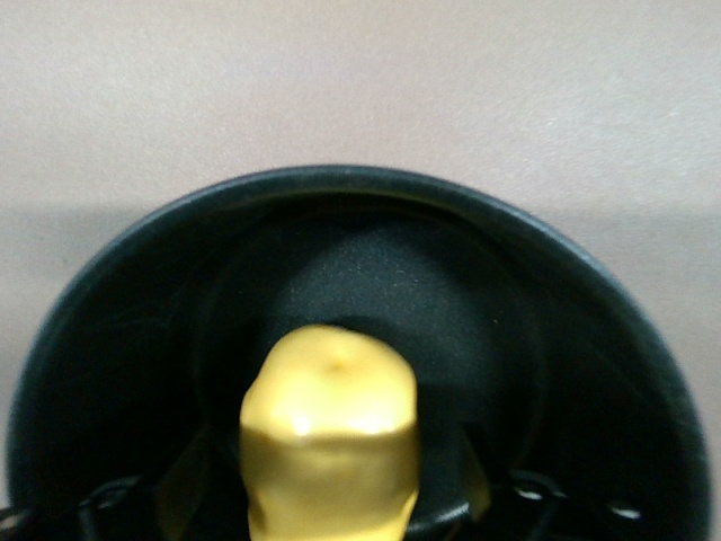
At what distance from the camera does the surface at [508, 423] appear? In millimetres, please. Leave out the unit. 180
At what distance from the camera does the surface at [23, 106] appear? In millimetres, please. Leave out the unit. 178
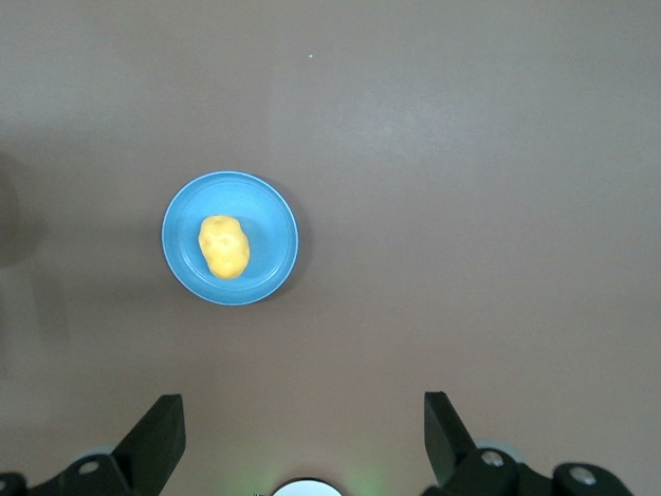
At what distance from the camera does the surface at [453, 386] appear? In millimetres, please. Leave out the unit. 664
At what distance from the camera does the surface at [336, 215] appear? In millimetres, please. Leave out the unit. 611
